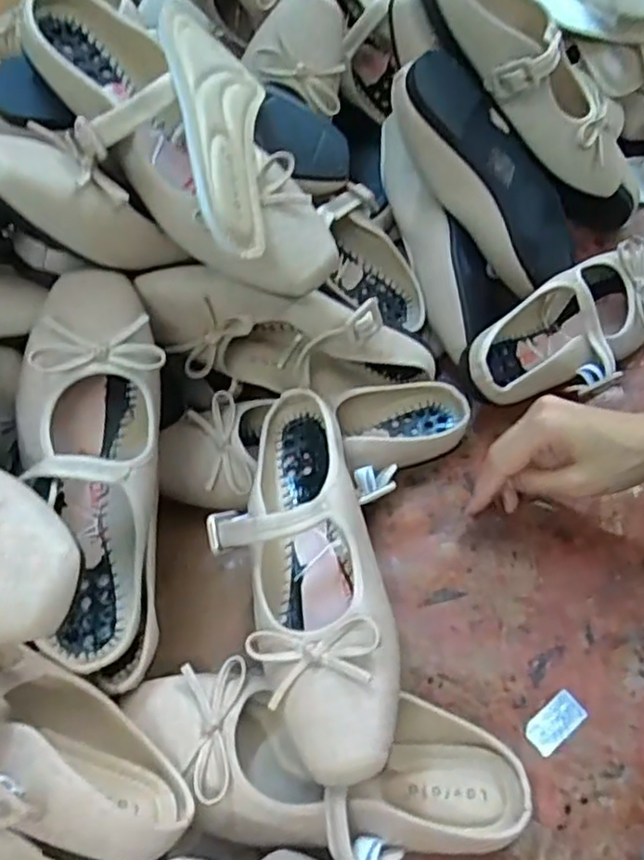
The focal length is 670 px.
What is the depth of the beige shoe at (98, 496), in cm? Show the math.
Edge pixels: (93, 268), (82, 676)
Actual span across the view ≈ 25.2 cm
Apparent span = sqrt((93 - 82)^2 + (676 - 268)^2) = 408 px
Distance = focal length * actual span / apparent span = 670 * 25.2 / 408 = 41.4 cm
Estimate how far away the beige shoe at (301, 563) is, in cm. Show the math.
Edge pixels: (268, 410), (373, 775)
Actual span across the view ≈ 23.3 cm
Apparent span = sqrt((373 - 268)^2 + (775 - 410)^2) = 380 px
Distance = focal length * actual span / apparent span = 670 * 23.3 / 380 = 41.1 cm
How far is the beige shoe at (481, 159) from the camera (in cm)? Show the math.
Edge pixels: (401, 69), (556, 273)
Actual span across the view ≈ 20.7 cm
Apparent span = sqrt((556 - 401)^2 + (273 - 69)^2) = 256 px
Distance = focal length * actual span / apparent span = 670 * 20.7 / 256 = 54.2 cm
